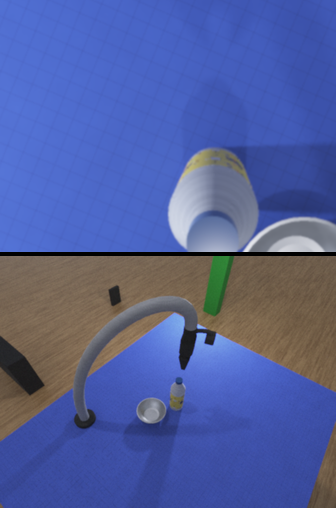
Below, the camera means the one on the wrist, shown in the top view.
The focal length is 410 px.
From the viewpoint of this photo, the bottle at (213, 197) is 0.262 m away.
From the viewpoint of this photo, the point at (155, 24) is 0.421 m away.
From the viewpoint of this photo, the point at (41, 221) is 0.448 m away.
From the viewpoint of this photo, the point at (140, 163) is 0.432 m away.
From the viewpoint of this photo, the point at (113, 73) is 0.429 m away.
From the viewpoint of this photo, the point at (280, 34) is 0.406 m away.
